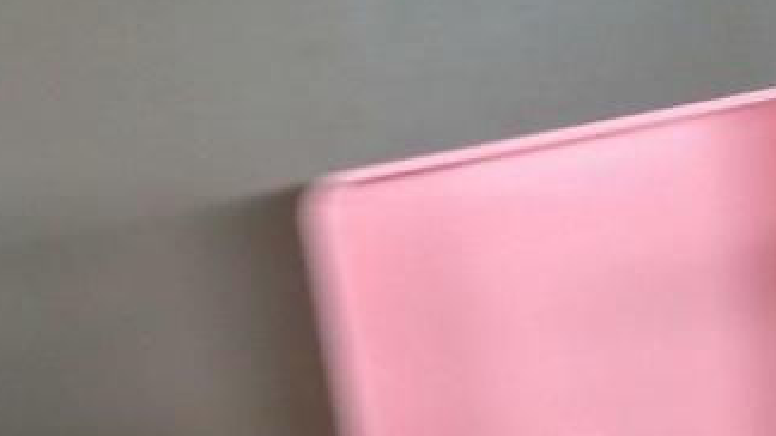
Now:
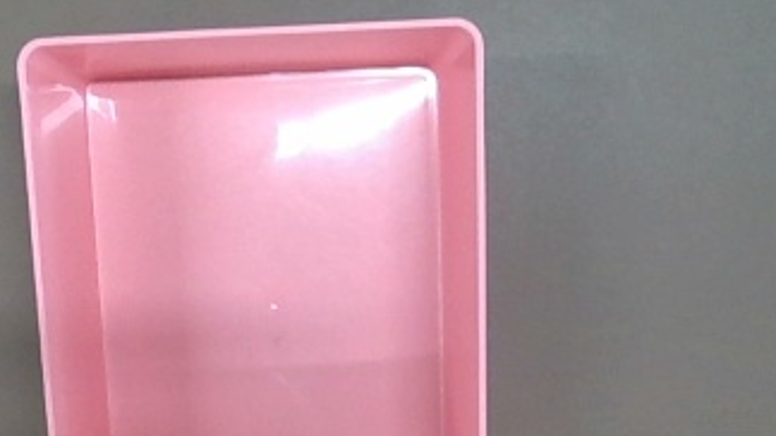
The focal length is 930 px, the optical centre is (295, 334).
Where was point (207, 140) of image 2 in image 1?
[484, 238]
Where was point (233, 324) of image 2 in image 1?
out of view
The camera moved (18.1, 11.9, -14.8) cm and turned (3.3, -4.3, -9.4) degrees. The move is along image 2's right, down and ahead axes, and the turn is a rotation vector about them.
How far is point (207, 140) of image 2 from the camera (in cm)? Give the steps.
Match in image 1: (484, 238)
Lens distortion: small
With the camera's turn undone = (484, 238) rotated by (-3.3, 4.3, 9.4) degrees = (566, 329)
Disparity in x = 566 − 207 = 359 px
Pixels from centre = 566 − 295 = 271 px
Depth = (focal length × move right − pixels from centre × move ahead) / disparity = (930 × 18.1 − 271 × (-14.8)) / 359 = (16833 − (-4010.8)) / 359 = 20843.8 / 359 = 58.1 cm
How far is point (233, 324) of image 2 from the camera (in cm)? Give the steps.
Match in image 1: out of view, so can't triangulate
Depth by eye ≈ 59.9 cm
